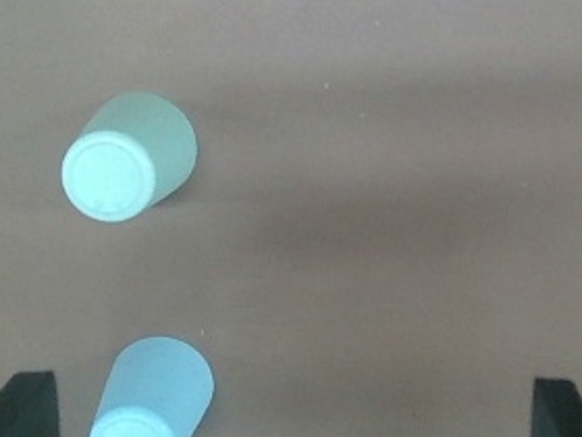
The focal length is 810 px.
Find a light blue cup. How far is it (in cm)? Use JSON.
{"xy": [159, 386], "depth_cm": 53.6}
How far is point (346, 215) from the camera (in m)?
0.57
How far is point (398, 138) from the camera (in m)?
0.56
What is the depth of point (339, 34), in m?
0.54
